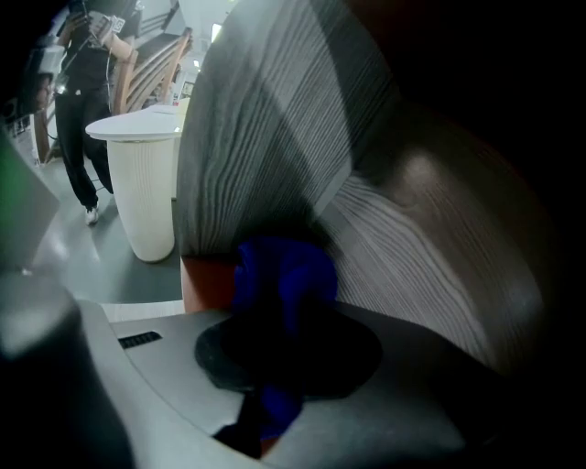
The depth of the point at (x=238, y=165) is 3 inches.
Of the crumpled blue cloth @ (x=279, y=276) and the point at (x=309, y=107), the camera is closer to the point at (x=309, y=107).
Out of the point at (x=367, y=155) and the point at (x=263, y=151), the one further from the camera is the point at (x=367, y=155).
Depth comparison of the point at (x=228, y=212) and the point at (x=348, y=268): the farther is the point at (x=348, y=268).
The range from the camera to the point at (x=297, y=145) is 3 inches.
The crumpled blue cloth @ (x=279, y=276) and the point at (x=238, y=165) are 3 inches apart.
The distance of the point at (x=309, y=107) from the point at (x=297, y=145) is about 1 inch.
